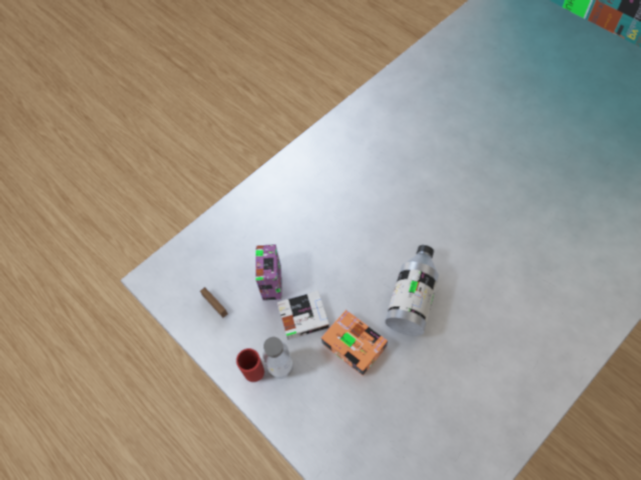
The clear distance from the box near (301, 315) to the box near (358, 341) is 0.9 centimetres.
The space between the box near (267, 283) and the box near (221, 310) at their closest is 6.5 centimetres.
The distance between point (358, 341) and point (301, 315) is 10.9 centimetres.
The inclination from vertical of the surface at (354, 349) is 90°.
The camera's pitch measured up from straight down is 30°.
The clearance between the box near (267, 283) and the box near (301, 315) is 1.2 centimetres.
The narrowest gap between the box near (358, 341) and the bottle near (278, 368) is 5.9 centimetres.
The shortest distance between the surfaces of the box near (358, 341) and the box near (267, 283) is 10.9 centimetres.
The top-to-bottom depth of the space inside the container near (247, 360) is 5.8 centimetres.
